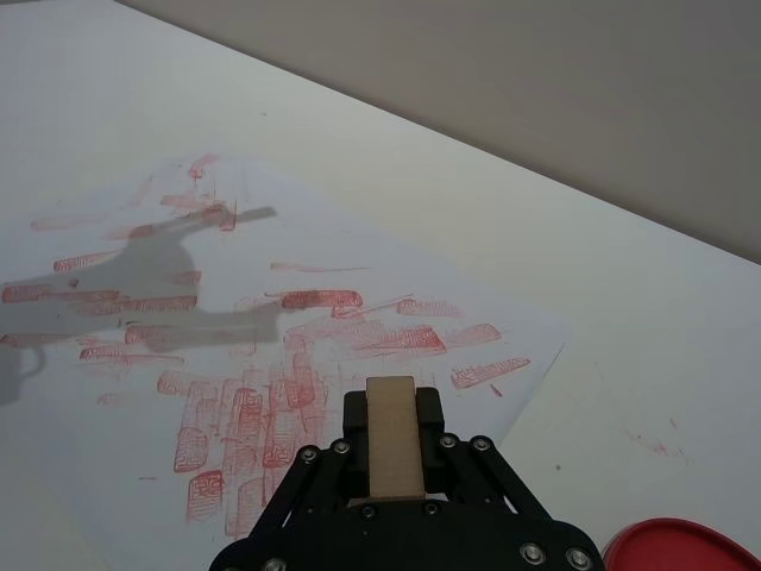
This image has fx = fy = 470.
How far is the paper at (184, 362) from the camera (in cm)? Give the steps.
Physical span ≈ 21.2 cm
Edges: (16, 434), (431, 257)
Apparent span = √((431 - 16)² + (434 - 257)²) = 451 px
Distance = focal length · physical span / apparent span = 470 · 21.2 / 451 = 22.1 cm
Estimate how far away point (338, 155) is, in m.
0.36
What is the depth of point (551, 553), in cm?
9.6
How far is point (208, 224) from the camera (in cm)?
28.6
